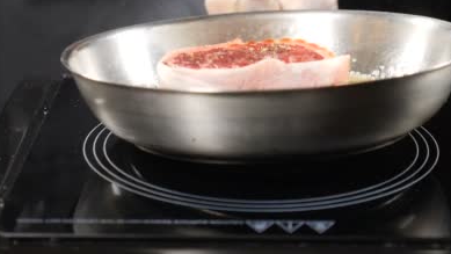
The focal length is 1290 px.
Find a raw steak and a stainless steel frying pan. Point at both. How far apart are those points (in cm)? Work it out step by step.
Raw steak: at (252, 66), depth ~ 80.4 cm
Stainless steel frying pan: at (274, 111), depth ~ 68.8 cm
Difference across the image ~ 2.7 cm
Depth difference = 80.4 - 68.8 = 11.6 cm
Distance = sqrt(difference across the image**2 + depth difference**2) = sqrt(2.7**2 + 11.6**2) = 11.9 cm
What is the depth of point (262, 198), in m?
0.710
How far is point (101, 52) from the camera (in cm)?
85.1
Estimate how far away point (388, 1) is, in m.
1.453
